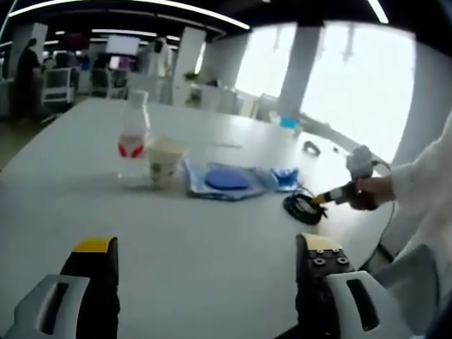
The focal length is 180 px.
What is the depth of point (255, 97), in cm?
366.8
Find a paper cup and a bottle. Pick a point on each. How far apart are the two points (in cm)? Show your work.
Paper cup: pixel (165, 169), depth ≈ 33.0 cm
Bottle: pixel (135, 135), depth ≈ 28.5 cm
Difference across the image ≈ 7.2 cm
Depth difference = 33.0 − 28.5 = 4.5 cm
Straight-line distance = √(difference across the image² + depth difference²) = √(7.2² + 4.5²) = 8.5 cm
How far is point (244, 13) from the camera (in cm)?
325.8
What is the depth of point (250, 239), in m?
0.278
